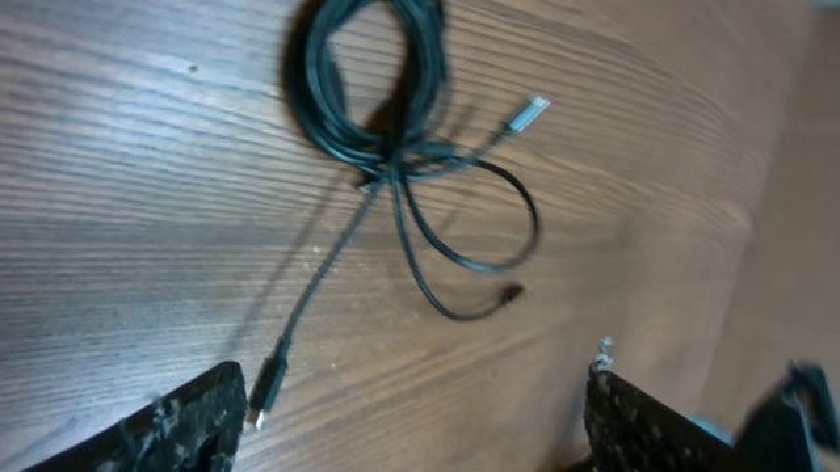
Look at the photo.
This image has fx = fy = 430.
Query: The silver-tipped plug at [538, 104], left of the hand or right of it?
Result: Right.
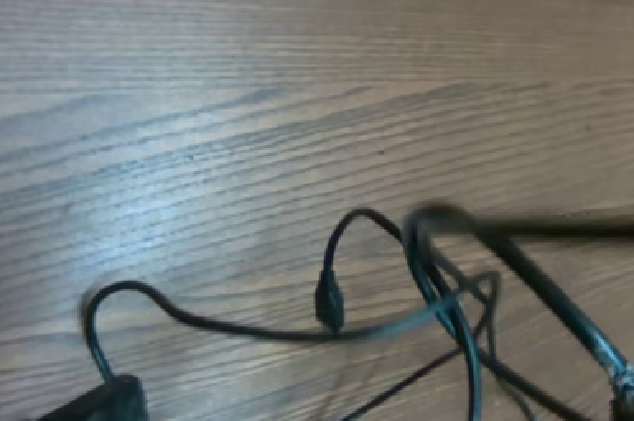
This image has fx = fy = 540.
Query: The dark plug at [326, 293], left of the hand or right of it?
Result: Left.
